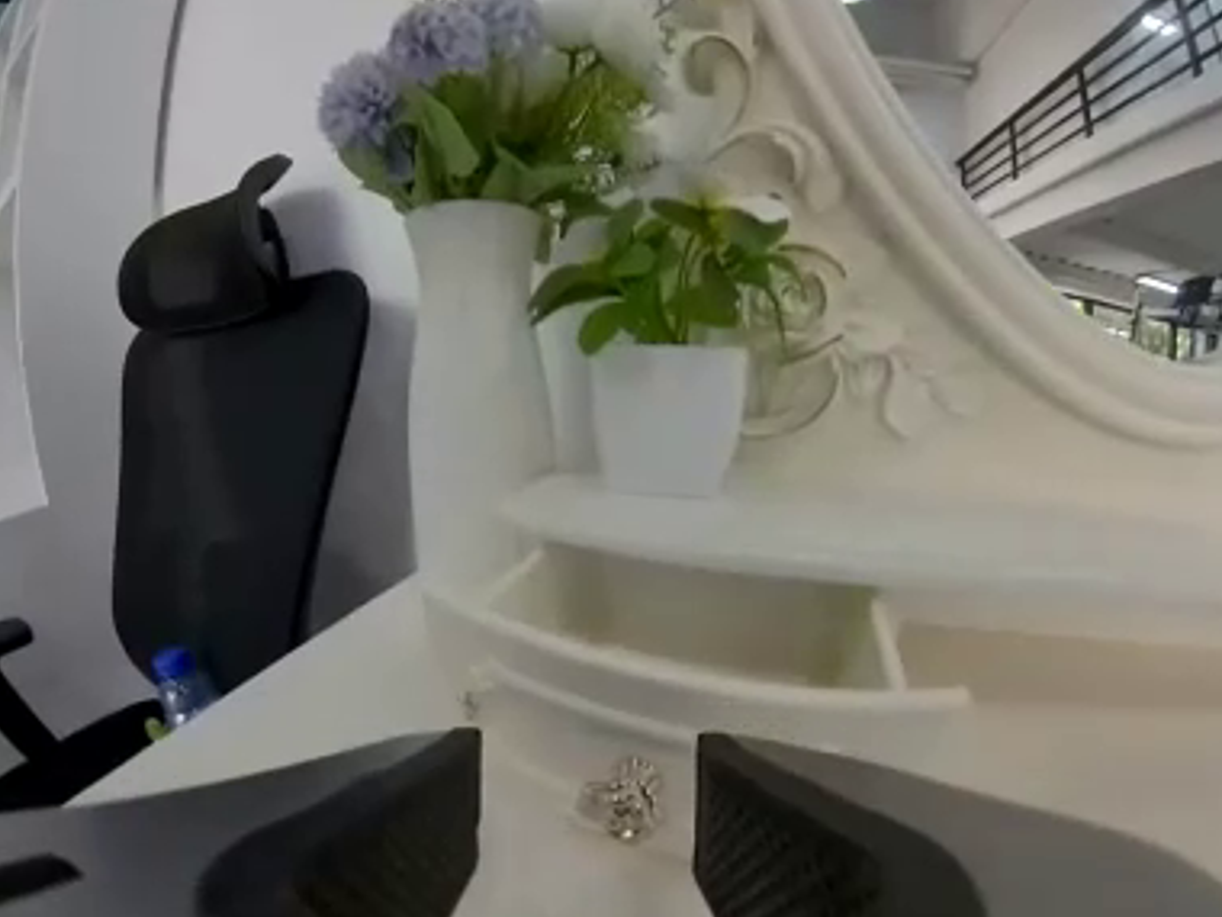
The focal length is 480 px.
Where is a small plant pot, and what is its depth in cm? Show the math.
Position in the image: (670, 413)
Edge pixels: (593, 415), (740, 423)
Apparent size = √((740 - 593)² + (423 - 415)²) = 147 px
True size ≈ 6.3 cm
Distance from the camera = focal length × true size / apparent size = 480 × 6.3 / 147 = 20.6 cm
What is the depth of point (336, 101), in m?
0.18
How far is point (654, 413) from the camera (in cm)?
20.1
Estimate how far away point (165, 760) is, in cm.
16.2
